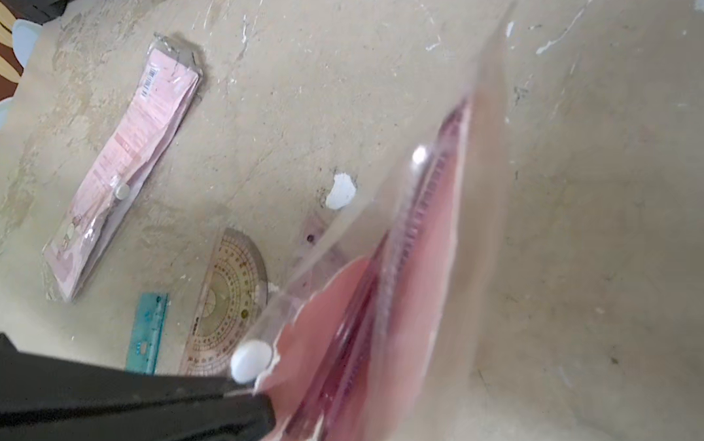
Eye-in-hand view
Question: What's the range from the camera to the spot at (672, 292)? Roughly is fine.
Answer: 18 centimetres

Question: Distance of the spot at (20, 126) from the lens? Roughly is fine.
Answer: 50 centimetres

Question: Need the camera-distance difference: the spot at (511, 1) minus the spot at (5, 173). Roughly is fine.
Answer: -23 centimetres

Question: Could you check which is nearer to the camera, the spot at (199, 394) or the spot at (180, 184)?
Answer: the spot at (199, 394)

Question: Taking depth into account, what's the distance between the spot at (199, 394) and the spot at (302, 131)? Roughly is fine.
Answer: 20 centimetres

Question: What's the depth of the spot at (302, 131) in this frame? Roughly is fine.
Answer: 29 centimetres

